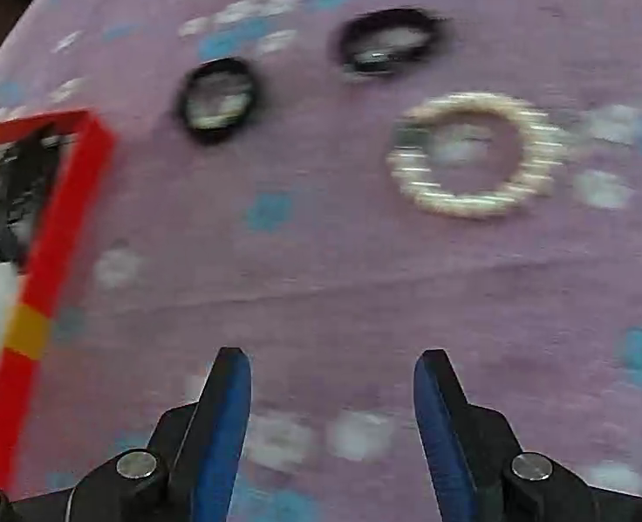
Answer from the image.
As seen in the photo, which lies farther from the camera: the surface at (x=339, y=500) or the surface at (x=105, y=484)?
=> Looks like the surface at (x=339, y=500).
In the actual world, the surface at (x=339, y=500) is how far from the surface at (x=304, y=434)? I need it in centimeters.
=> Looks like 3.0 cm.
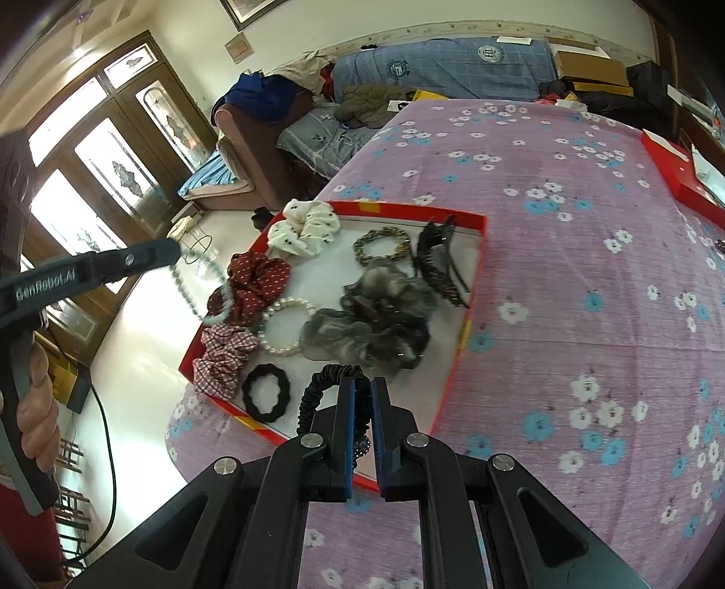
As seen in the photo, which lies farther from the camera: the surface at (x=553, y=311) or the surface at (x=212, y=150)?
=> Looks like the surface at (x=212, y=150).
In the actual world, the surface at (x=412, y=185) is how far from the surface at (x=163, y=131)? I need it in centimeters.
=> Looks like 361.7 cm.
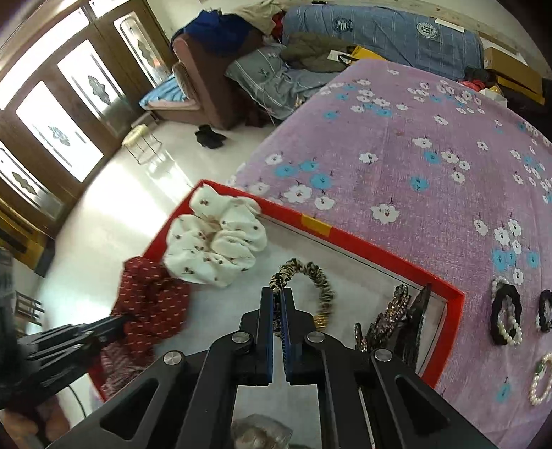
As seen in the photo, which lies farther from the camera: the surface at (x=279, y=264) or the surface at (x=167, y=147)?
=> Looks like the surface at (x=167, y=147).
In the actual world, the surface at (x=266, y=390) is how far from the surface at (x=201, y=306)? I need it in centimeters.
=> Looks like 9.1 cm.
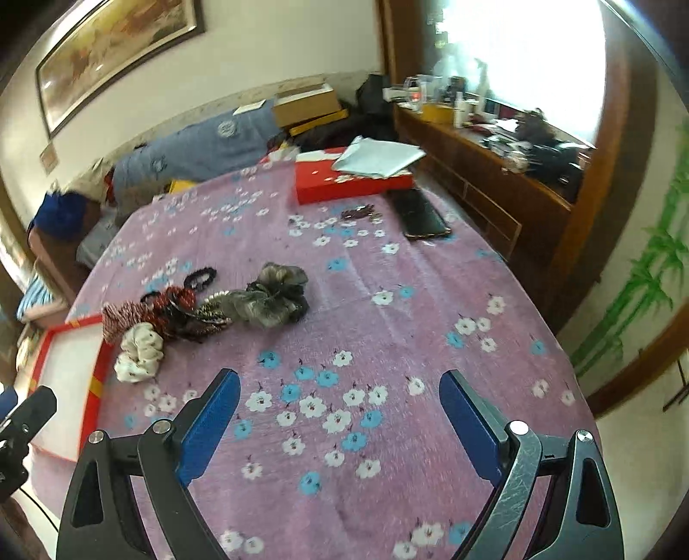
As seen in the photo, which lies farther from the camera: the surface at (x=304, y=326) or the surface at (x=307, y=100)?
=> Looks like the surface at (x=307, y=100).
In the actual world, the surface at (x=401, y=267) is how far from the surface at (x=212, y=137)? I need it in centimeters.
=> Looks like 166.5 cm.
